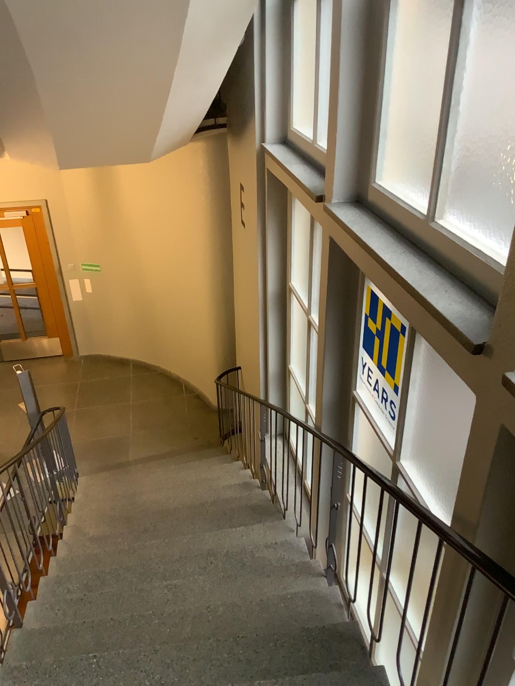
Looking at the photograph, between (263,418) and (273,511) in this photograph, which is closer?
(273,511)

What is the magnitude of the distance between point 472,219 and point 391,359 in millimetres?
957

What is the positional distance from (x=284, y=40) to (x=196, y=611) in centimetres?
373

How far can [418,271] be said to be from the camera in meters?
2.17

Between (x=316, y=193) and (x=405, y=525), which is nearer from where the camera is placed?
(x=405, y=525)

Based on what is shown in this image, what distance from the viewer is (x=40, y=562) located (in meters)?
3.37

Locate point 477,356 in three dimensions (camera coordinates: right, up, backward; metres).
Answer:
(0.67, -0.06, -1.73)

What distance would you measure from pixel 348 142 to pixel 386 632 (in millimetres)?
2259

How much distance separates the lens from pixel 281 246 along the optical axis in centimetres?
485

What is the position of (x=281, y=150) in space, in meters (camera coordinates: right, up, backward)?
(0.18, 1.34, -4.11)

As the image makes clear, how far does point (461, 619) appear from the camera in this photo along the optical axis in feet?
6.19

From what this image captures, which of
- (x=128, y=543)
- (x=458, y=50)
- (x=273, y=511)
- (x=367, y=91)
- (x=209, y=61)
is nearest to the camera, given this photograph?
(x=458, y=50)

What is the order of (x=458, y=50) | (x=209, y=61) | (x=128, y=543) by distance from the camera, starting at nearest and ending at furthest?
(x=458, y=50)
(x=209, y=61)
(x=128, y=543)

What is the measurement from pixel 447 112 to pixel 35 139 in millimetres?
3272

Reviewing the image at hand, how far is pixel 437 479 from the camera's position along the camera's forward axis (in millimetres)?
2543

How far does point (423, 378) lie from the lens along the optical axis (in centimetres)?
258

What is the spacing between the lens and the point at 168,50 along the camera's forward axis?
9.68 ft

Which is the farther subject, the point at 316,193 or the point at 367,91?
the point at 316,193

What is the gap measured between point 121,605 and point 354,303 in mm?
2036

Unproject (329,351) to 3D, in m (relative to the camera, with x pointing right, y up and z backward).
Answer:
(0.45, -0.10, -3.51)

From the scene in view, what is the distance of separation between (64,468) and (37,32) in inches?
136

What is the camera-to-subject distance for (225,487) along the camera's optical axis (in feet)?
16.2

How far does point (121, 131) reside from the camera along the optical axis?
402 centimetres
